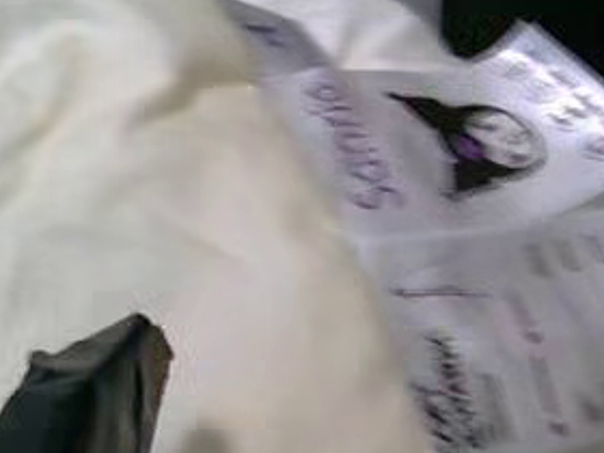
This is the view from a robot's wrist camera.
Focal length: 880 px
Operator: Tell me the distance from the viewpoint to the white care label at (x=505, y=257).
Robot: About 19.2 centimeters
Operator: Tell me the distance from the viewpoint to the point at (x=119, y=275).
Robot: About 15.6 centimeters
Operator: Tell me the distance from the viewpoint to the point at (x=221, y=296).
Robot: About 15.7 centimeters
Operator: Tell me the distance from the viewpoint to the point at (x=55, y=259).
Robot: About 15.6 centimeters
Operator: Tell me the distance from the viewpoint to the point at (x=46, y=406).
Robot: About 8.3 centimeters
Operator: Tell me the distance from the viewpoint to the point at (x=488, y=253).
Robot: About 19.2 centimeters
